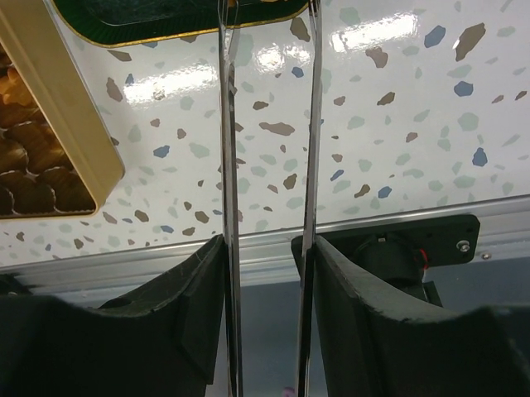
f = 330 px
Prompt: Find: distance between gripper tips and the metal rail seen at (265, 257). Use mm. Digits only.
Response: 258

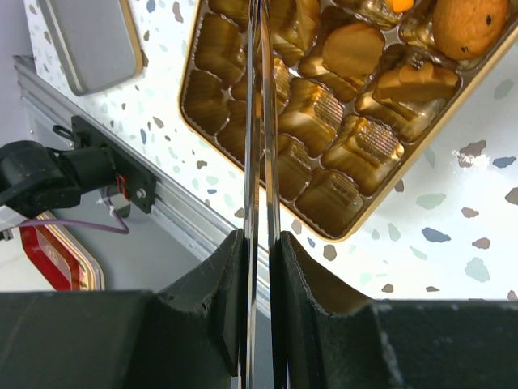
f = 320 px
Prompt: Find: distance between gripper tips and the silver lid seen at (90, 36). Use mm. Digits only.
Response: 411

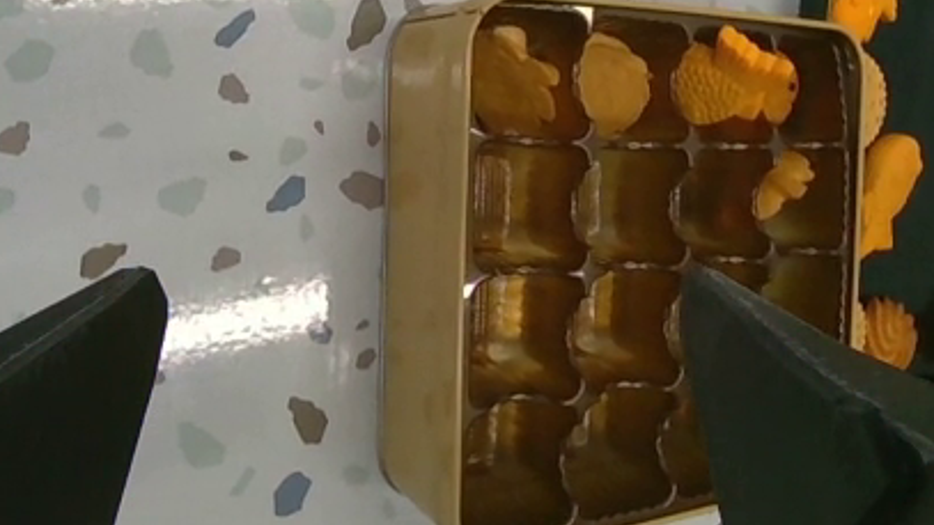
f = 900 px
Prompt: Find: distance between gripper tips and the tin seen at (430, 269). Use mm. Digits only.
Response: 135

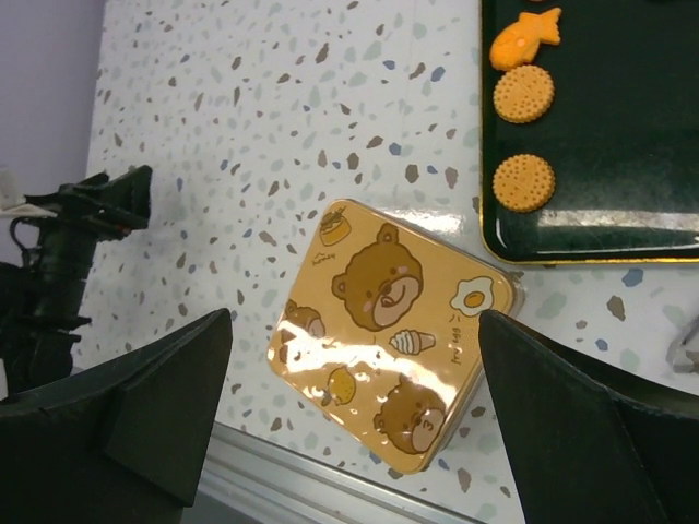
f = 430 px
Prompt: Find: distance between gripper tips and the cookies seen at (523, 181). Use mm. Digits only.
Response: 262

